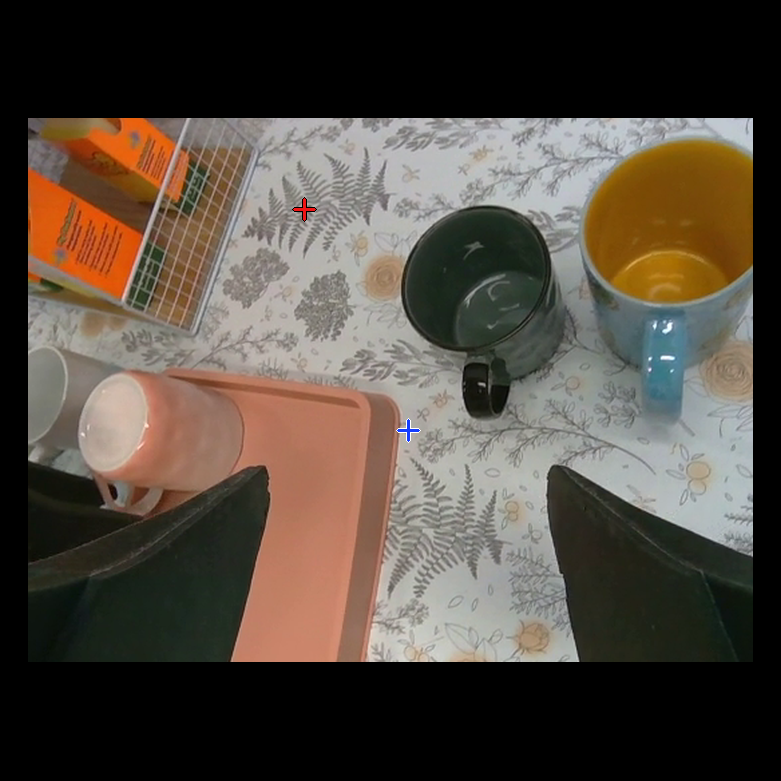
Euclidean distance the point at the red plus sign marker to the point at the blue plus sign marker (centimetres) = 23.7
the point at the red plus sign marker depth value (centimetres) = 49.2
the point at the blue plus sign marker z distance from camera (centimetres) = 39.6
